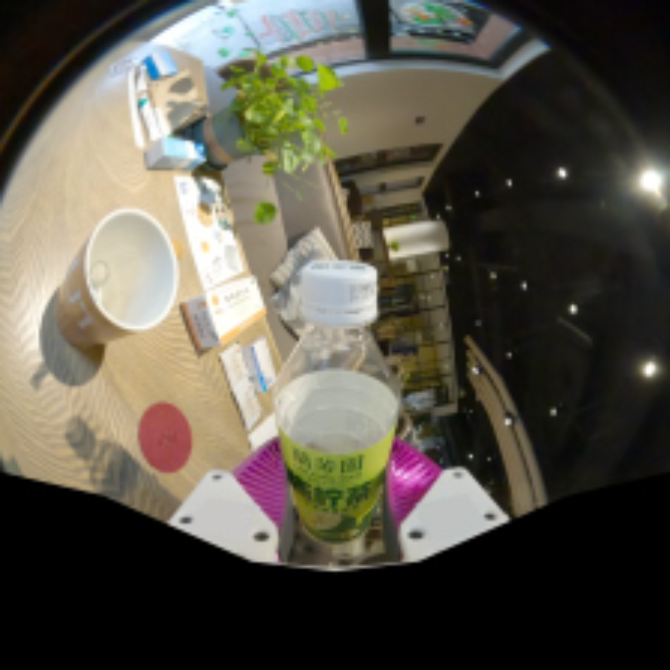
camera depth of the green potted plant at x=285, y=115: 30.4 cm
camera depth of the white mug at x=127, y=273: 16.5 cm
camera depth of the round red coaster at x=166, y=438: 25.0 cm
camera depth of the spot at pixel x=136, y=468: 18.8 cm
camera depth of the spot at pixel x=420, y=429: 603.9 cm
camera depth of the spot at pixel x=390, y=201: 529.7 cm
